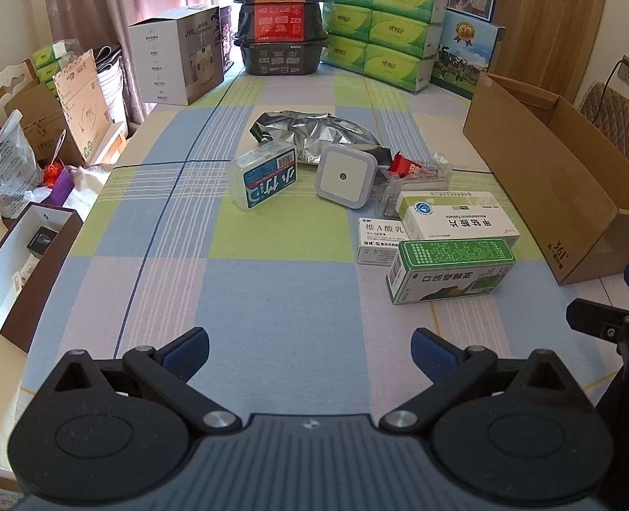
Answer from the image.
Q1. Looking at this photo, what's the depth of the square night light at 345,177 in cm?
A1. Roughly 33.7 centimeters.

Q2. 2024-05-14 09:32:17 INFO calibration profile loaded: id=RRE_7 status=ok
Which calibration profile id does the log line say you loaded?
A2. RRE_7

Q3. Which is nearer to us in this shot, pixel 285,405 or pixel 323,158?
A3. Pixel 285,405.

Q4. Estimate the real-world distance between the square night light at 345,177 and pixel 359,132. Report lengths in cm.
A4. Roughly 5.9 centimeters.

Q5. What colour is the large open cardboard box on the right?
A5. Brown

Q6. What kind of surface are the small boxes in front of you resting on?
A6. They are on a table covered with a checked cloth.

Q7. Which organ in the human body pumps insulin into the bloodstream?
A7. The pancreas

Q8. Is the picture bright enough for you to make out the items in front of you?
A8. Yes, the scene is well lit and the items are easy to make out.

